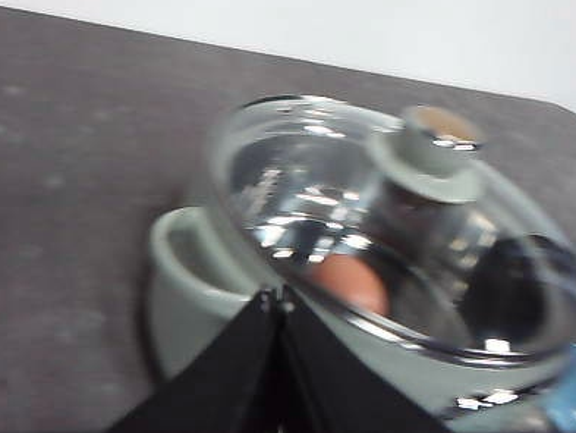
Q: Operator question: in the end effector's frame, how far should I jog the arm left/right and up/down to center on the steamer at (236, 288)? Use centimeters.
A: 1.9 left, 9.1 down
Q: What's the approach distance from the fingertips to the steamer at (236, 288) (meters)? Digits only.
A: 0.162
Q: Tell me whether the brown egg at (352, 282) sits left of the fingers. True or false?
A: false
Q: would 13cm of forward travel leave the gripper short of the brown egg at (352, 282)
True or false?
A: true
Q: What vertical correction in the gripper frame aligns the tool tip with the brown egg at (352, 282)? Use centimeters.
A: 13.4 down
